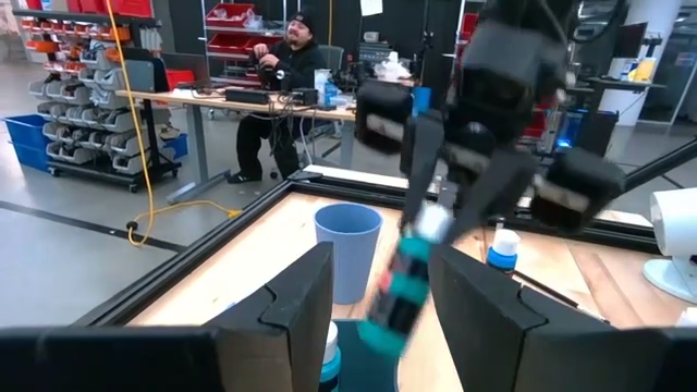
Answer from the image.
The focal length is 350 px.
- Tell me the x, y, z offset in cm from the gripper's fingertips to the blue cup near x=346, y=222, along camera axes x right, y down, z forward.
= [-1.6, 1.1, 33.6]
